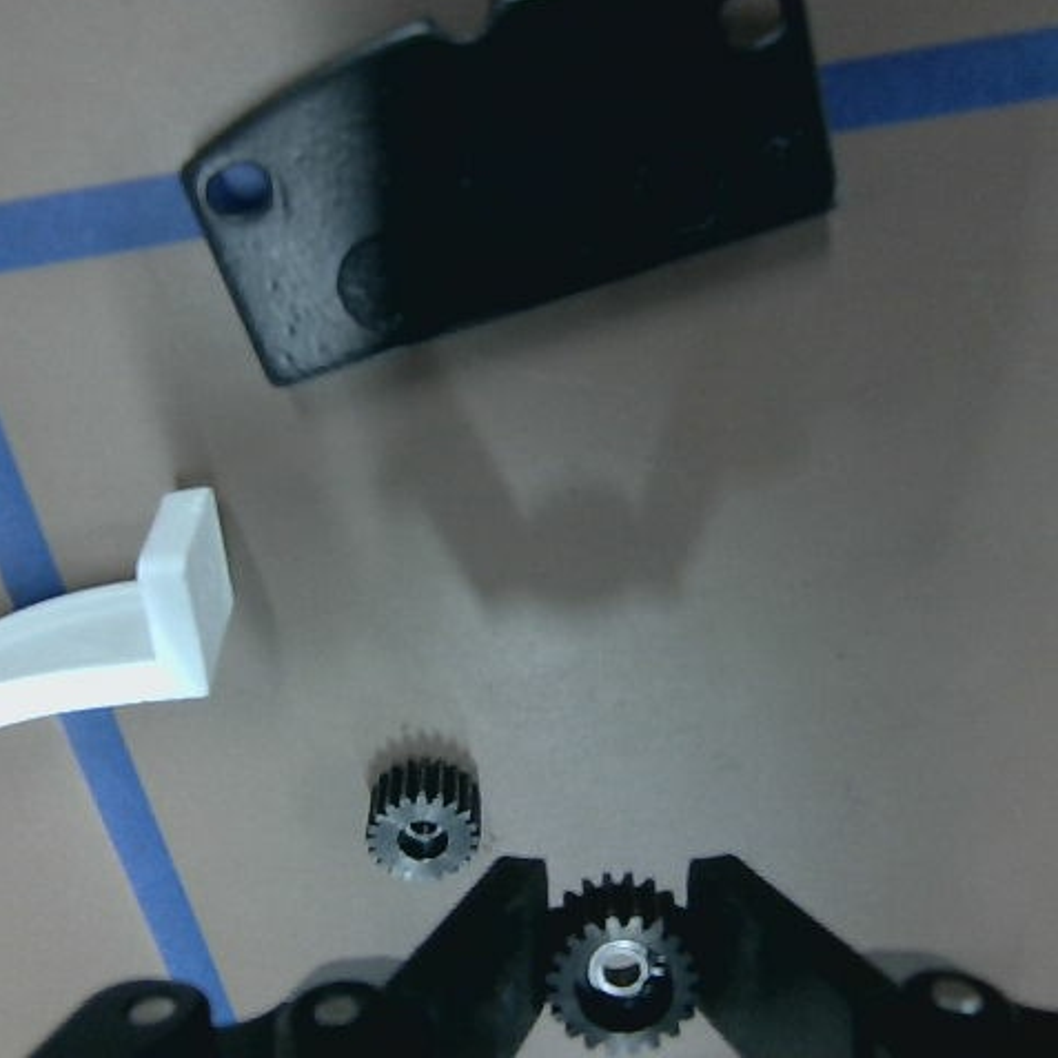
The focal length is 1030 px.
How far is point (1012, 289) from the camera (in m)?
0.166
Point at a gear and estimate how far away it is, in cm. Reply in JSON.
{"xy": [422, 830], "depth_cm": 19.7}
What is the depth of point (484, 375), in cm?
16.6
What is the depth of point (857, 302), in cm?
16.5
